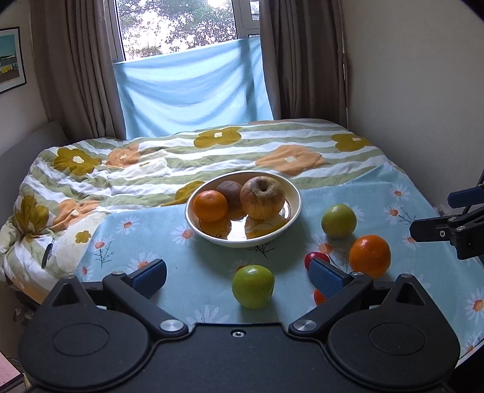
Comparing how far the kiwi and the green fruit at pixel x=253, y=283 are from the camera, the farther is the kiwi.
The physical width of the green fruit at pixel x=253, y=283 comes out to 0.05m.
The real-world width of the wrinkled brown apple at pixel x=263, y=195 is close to 0.07m.
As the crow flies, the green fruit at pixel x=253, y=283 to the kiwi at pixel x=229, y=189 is 0.20m.
